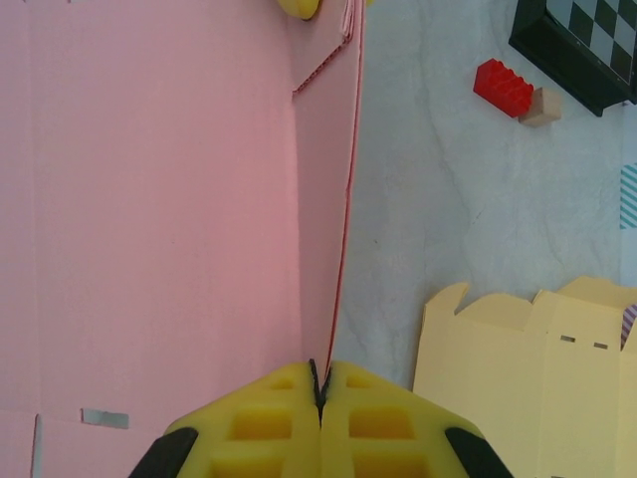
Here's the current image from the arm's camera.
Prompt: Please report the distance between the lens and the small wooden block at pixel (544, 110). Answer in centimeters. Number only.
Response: 41.2

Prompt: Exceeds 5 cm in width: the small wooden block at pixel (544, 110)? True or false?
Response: False

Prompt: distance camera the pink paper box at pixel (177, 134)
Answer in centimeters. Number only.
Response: 14.5

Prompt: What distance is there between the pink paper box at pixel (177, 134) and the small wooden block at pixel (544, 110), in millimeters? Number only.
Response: 411

